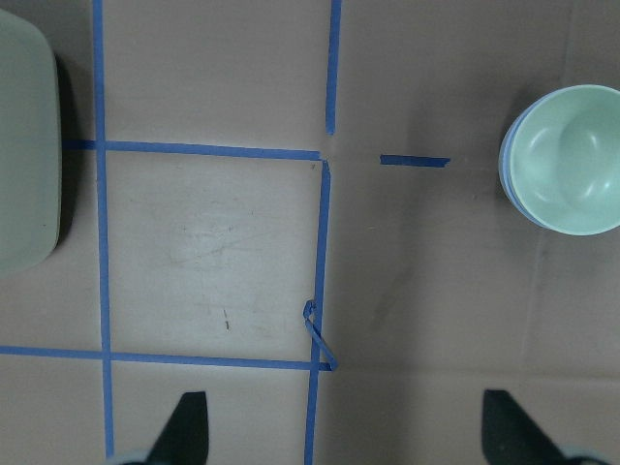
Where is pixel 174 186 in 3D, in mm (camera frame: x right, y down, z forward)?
(-149, -48, 479)

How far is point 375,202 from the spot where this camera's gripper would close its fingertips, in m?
0.338

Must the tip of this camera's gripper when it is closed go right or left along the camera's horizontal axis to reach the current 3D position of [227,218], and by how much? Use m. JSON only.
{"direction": "left", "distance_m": 0.106}

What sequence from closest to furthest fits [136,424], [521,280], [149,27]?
[149,27], [521,280], [136,424]

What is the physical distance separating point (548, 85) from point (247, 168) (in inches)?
12.77

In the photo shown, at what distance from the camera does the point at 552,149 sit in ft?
1.510

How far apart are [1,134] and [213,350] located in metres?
0.297

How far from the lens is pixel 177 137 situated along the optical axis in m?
0.470

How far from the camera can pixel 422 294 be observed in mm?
500

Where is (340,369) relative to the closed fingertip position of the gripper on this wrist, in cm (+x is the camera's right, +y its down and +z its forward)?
(1.9, 10.0, 35.6)

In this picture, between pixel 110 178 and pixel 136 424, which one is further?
pixel 136 424

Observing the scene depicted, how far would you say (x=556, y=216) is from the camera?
0.441 m

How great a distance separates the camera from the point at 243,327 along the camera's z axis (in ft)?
1.664

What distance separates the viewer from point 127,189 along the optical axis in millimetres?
480

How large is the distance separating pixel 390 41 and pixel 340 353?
1.116ft

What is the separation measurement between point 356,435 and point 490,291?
9.08 inches

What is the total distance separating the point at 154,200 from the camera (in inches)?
18.95

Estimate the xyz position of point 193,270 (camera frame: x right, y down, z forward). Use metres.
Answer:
(-0.134, 0.043, 0.495)

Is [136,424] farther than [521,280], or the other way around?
[136,424]

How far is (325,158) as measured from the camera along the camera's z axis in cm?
47.4

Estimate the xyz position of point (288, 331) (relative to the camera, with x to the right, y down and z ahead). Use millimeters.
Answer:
(-29, 113, 508)

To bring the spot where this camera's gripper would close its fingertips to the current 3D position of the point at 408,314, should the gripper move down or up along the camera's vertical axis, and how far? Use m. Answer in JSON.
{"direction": "down", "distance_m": 0.034}

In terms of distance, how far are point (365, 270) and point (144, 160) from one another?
26.5cm

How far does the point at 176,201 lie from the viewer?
48.2 cm

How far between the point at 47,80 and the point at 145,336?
0.932 ft

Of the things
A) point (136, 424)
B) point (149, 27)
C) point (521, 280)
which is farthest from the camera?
point (136, 424)
